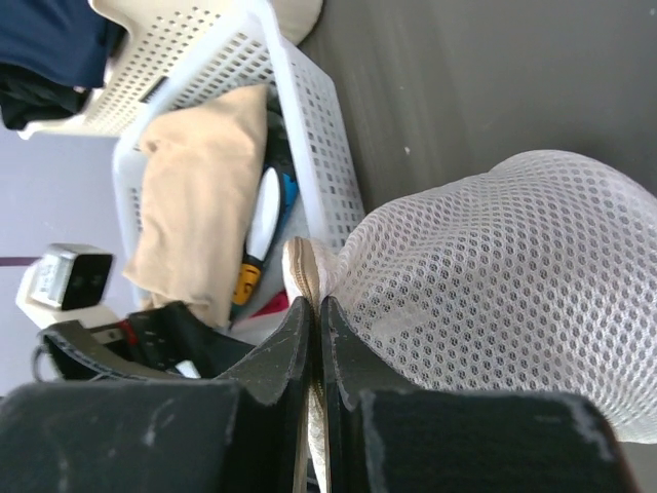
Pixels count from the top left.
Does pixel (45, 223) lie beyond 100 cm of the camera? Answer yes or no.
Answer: no
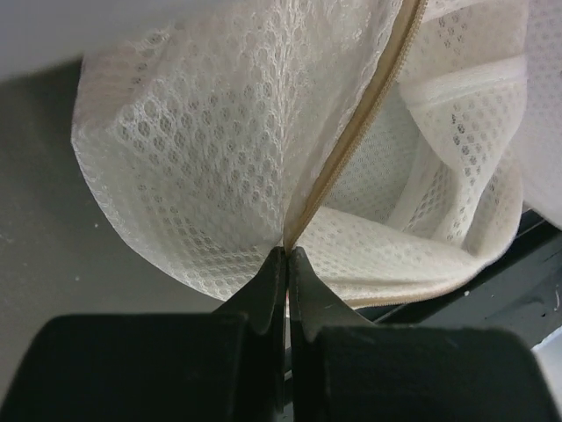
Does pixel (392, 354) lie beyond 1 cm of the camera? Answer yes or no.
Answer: yes
